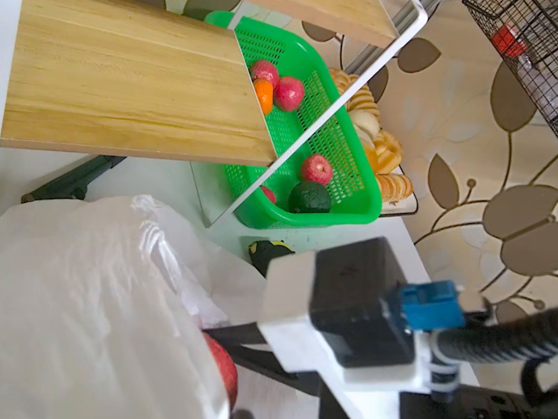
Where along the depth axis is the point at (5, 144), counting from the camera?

Around 28.5 cm.

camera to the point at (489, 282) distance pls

The camera is 82.2 cm from the point at (489, 282).

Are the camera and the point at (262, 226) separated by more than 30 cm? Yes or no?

yes

